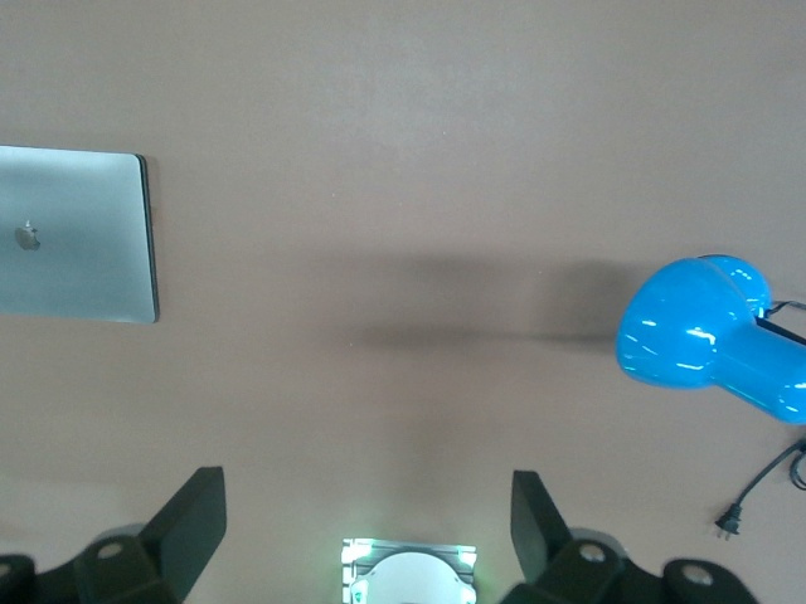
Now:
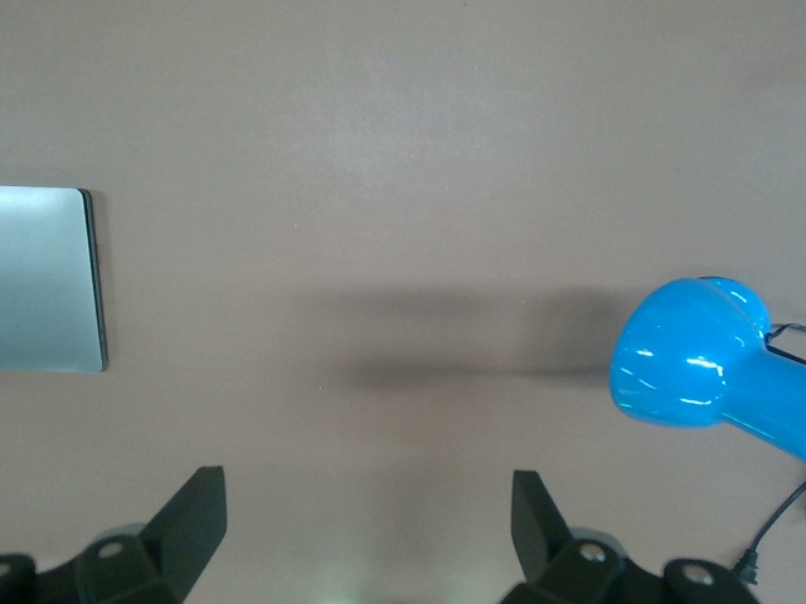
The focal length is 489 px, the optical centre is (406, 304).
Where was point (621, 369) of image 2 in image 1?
[627, 336]
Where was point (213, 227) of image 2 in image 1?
[257, 193]
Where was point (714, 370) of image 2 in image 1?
[707, 339]
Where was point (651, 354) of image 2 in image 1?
[654, 324]
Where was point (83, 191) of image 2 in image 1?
[139, 157]
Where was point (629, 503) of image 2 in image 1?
[627, 459]
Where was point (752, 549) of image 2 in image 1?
[737, 503]
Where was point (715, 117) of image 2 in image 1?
[735, 103]
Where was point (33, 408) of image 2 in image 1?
[92, 353]
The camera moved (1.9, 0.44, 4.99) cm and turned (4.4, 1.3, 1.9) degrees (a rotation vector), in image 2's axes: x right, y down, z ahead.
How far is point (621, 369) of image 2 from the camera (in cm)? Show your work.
Same point in image 1: (627, 336)
Lens distortion: small
Without the rotation = (627, 336) rotated by (-4.4, -1.3, -1.9) degrees = (617, 366)
Parallax in x = 617 - 621 = -4 px, too small to triangulate
Depth ≈ 35.1 cm
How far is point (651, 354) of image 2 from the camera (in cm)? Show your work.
Same point in image 1: (654, 324)
Lens distortion: small
Without the rotation = (654, 324) rotated by (-4.4, -1.3, -1.9) degrees = (643, 353)
Parallax in x = 643 - 651 = -8 px, too small to triangulate
Depth ≈ 33.7 cm
